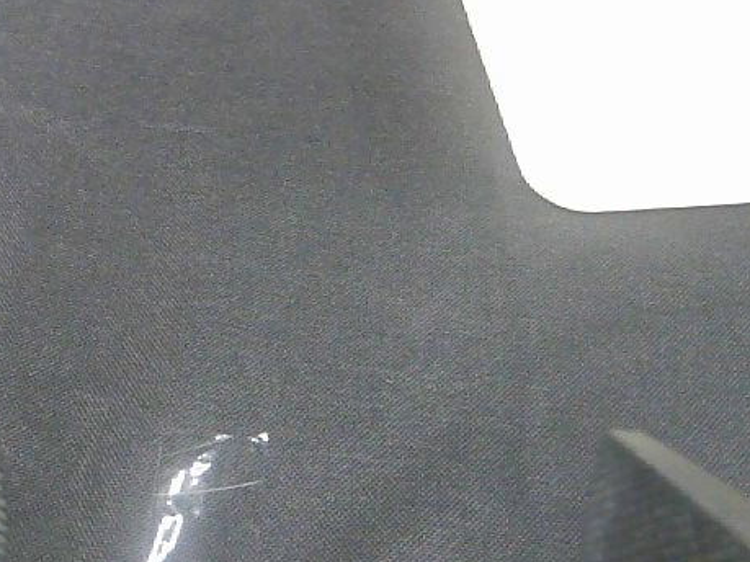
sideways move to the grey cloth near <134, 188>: 7.7 centimeters left.
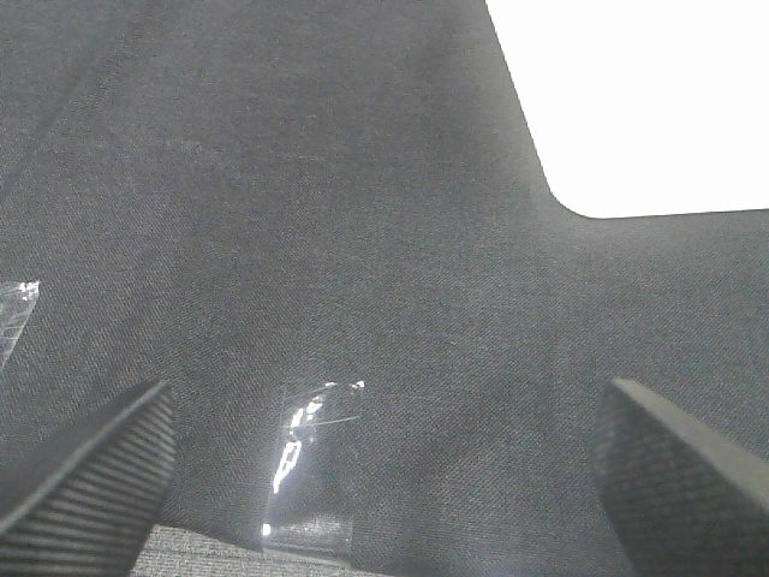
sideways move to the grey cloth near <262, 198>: 7.9 centimeters left.
